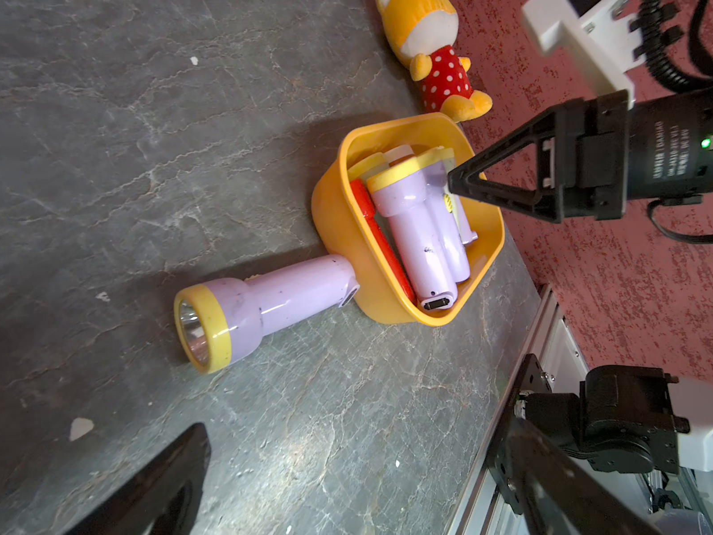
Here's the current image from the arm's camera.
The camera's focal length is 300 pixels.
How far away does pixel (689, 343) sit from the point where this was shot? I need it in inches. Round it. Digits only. 20
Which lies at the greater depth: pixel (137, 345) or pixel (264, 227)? pixel (264, 227)
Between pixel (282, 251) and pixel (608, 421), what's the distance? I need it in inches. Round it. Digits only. 13
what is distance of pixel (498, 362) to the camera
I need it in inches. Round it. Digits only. 16
